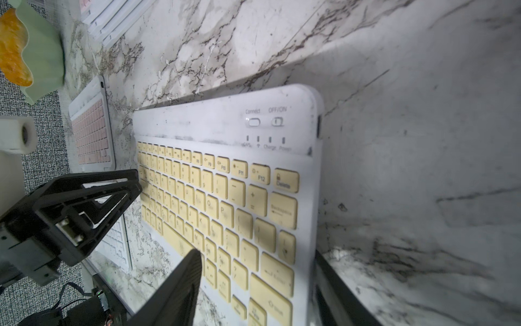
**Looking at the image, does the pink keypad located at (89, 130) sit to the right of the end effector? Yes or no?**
No.

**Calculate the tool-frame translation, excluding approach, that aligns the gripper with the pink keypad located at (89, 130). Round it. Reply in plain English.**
Shift 34 cm to the left and 3 cm down.

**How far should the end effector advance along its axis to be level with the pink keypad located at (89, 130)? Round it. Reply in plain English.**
I'd say 29 cm.

